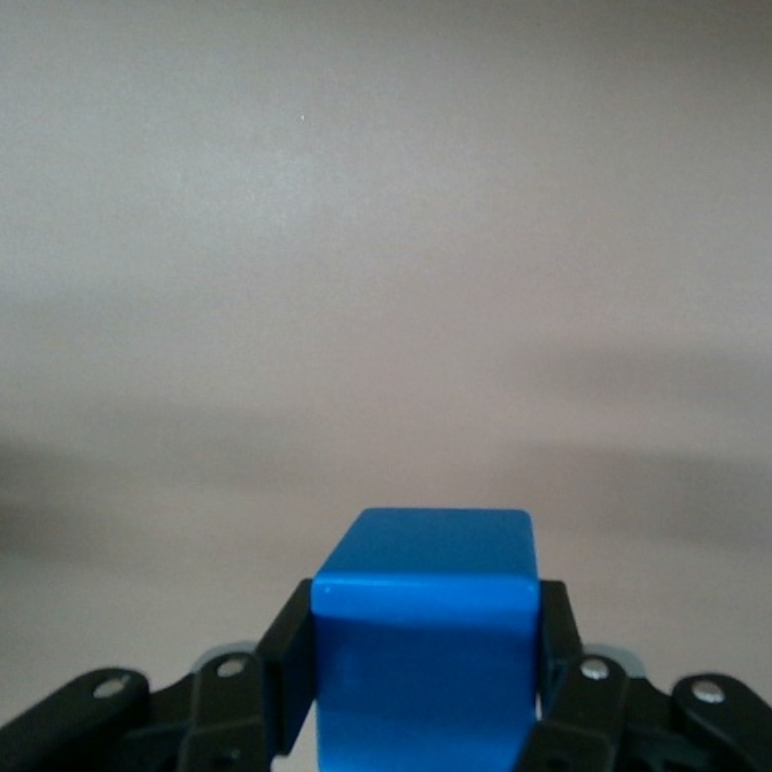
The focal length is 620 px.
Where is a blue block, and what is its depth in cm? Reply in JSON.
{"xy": [425, 594], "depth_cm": 13.4}
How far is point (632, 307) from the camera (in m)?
0.376
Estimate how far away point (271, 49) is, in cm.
35.9
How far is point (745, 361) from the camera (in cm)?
37.9
